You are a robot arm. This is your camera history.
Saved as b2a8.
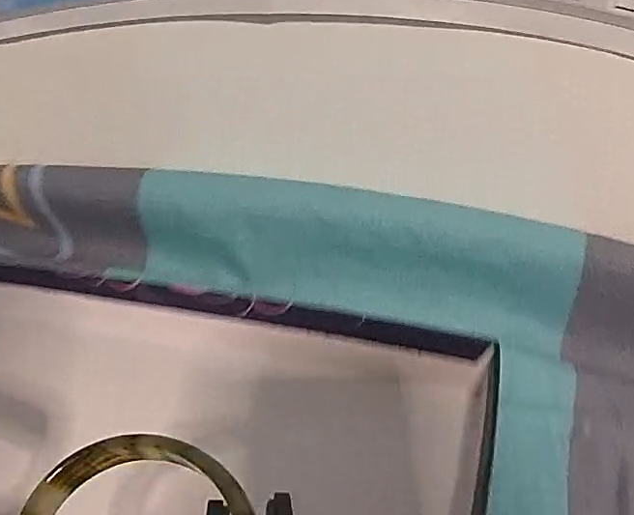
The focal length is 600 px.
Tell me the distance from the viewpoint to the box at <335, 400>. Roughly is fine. 0.25 m
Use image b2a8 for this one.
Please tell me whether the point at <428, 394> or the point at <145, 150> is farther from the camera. The point at <145, 150>
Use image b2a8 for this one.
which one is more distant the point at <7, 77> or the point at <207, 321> The point at <7, 77>
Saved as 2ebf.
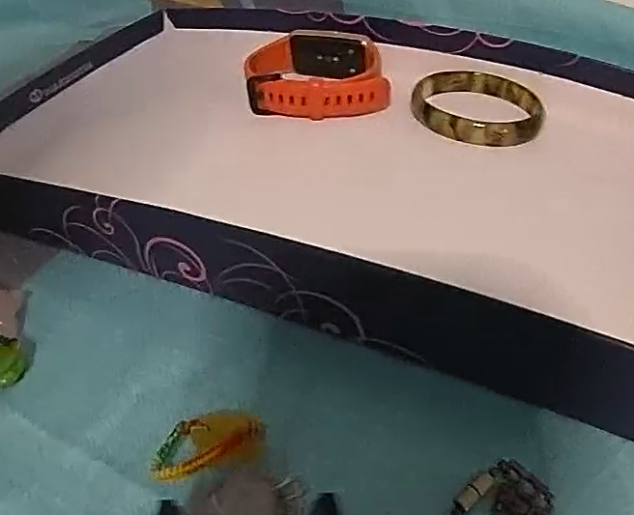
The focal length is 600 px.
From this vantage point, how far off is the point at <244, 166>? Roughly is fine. 0.24 m
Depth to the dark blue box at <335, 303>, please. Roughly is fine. 0.16 m
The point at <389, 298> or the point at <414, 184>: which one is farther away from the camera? The point at <414, 184>
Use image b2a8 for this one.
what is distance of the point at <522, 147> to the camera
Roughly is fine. 0.29 m
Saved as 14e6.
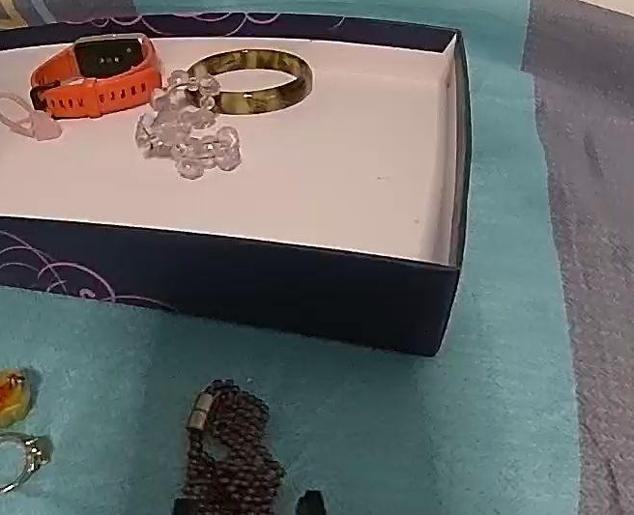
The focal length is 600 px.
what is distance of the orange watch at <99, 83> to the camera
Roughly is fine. 0.26 m
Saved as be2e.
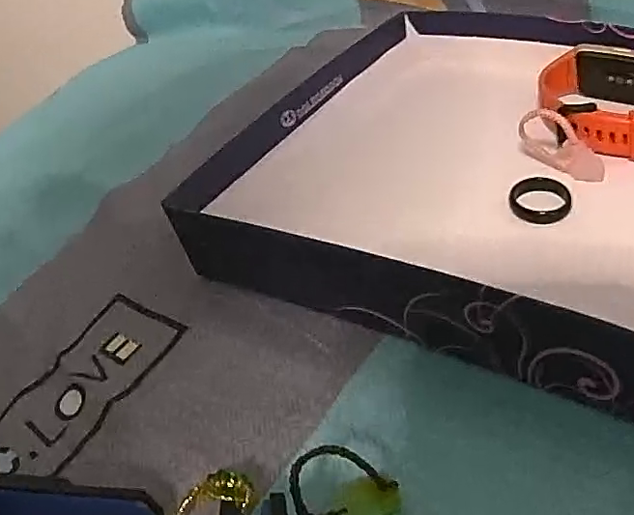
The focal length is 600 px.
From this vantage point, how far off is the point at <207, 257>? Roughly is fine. 0.20 m
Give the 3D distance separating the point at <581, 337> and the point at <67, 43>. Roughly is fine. 0.76 m
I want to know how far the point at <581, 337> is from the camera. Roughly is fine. 0.12 m
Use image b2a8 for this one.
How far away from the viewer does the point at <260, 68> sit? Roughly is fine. 0.31 m
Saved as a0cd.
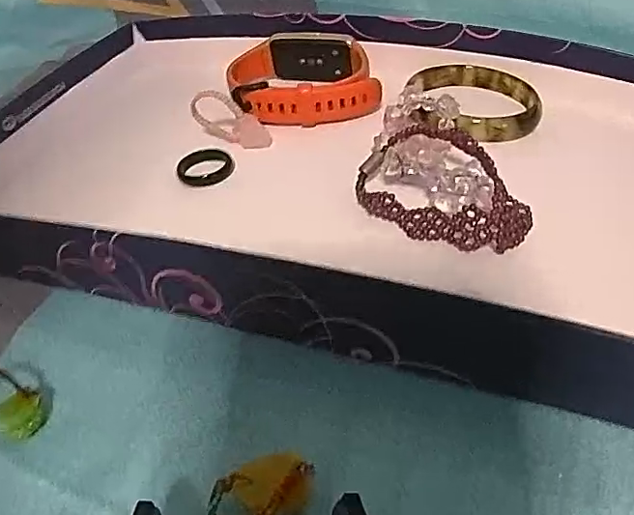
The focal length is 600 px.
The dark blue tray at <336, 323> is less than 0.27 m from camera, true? Yes
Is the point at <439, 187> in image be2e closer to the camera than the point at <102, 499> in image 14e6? No
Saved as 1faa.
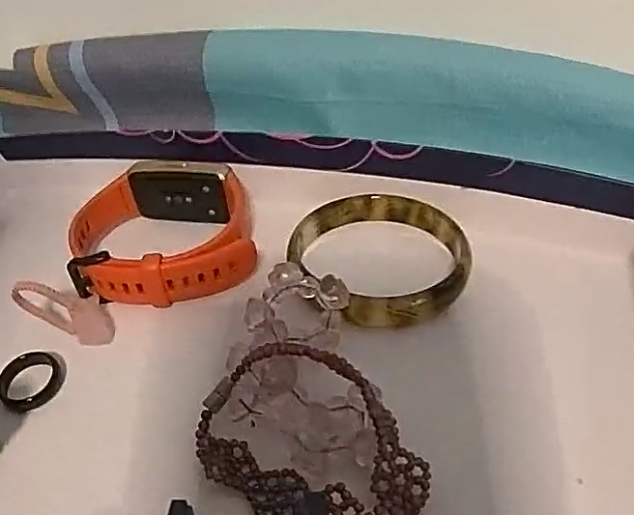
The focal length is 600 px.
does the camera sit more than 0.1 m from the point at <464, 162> Yes
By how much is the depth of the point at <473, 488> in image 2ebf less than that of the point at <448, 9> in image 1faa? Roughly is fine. 0.14 m
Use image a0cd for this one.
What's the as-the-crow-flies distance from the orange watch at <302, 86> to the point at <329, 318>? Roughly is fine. 0.13 m
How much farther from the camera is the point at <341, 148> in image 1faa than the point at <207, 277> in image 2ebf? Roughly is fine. 0.04 m
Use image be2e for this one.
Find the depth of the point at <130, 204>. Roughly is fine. 0.27 m
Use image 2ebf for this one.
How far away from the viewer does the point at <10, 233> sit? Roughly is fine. 0.22 m
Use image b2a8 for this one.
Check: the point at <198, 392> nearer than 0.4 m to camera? Yes
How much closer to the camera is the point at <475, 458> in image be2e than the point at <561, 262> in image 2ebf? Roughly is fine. 0.05 m
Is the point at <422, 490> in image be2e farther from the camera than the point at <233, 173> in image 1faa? No
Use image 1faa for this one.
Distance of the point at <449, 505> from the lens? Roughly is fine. 0.13 m
